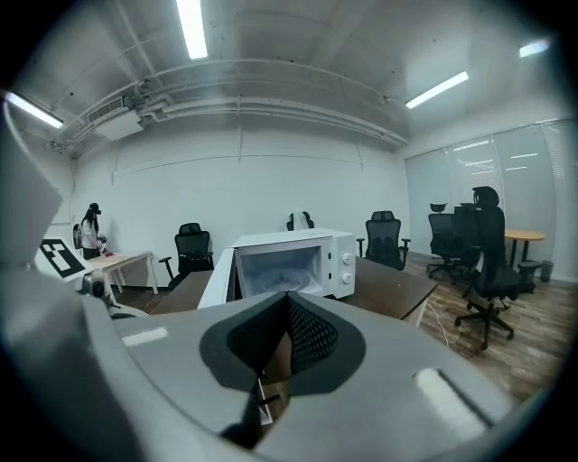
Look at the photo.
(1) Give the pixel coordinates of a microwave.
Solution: (297, 256)
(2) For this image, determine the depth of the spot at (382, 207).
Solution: Maybe 9.1 feet.
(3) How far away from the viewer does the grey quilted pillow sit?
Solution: I'd need a view that shows the grey quilted pillow, and this one doesn't.
